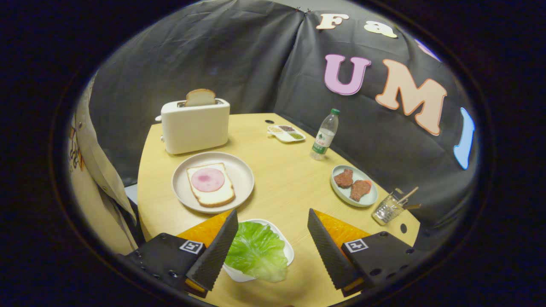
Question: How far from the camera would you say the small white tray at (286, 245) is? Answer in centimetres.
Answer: about 22.2 cm

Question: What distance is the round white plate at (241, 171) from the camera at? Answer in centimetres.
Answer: about 36.7 cm

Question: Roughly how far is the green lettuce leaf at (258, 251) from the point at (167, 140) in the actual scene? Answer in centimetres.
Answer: about 40.4 cm

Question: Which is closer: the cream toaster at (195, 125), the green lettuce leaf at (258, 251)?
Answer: the green lettuce leaf

